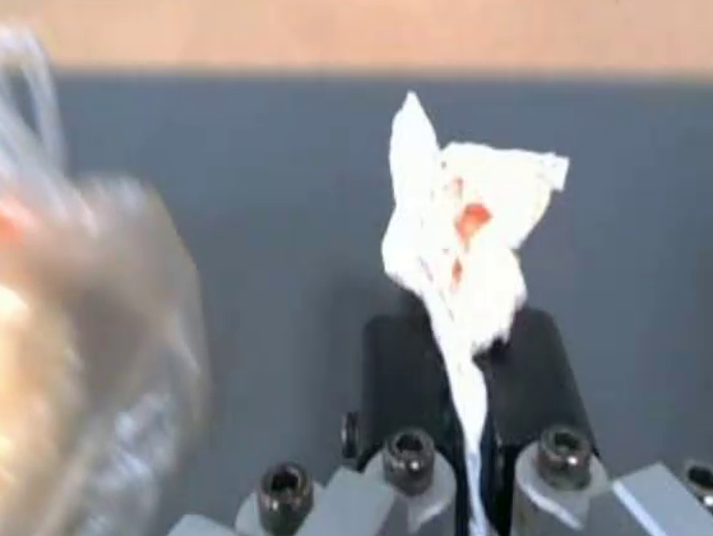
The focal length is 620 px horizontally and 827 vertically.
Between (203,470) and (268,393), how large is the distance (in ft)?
0.068

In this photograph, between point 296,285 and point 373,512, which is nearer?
point 373,512

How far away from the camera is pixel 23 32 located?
28.3cm

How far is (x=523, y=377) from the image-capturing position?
10.7cm

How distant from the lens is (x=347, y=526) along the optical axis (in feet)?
0.252

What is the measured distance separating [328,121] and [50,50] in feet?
0.445

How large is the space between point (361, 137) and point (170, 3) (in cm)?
12.5

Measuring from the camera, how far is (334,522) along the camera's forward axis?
7.8 cm

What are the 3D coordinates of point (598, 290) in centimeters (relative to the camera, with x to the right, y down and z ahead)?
(6.6, 0.5, 16.5)

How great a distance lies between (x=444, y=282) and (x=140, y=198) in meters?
0.089

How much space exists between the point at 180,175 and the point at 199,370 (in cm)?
7.4

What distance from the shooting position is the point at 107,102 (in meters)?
0.238

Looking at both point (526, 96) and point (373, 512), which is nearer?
point (373, 512)

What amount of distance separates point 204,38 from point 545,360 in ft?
0.666

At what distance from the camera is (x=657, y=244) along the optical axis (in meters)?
0.171

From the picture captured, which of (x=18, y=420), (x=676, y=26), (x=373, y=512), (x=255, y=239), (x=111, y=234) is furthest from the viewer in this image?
(x=676, y=26)

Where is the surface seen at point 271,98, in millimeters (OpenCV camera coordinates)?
(-31, -46, 231)

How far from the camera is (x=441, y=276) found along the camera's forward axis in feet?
0.389

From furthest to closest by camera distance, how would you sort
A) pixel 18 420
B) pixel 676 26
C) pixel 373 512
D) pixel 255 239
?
pixel 676 26, pixel 255 239, pixel 18 420, pixel 373 512

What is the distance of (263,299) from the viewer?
17.3 centimetres

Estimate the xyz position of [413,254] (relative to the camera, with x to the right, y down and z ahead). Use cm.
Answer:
(1.2, -0.2, 12.3)

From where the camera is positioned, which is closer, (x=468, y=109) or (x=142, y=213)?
(x=142, y=213)

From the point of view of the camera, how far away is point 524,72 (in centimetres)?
23.0
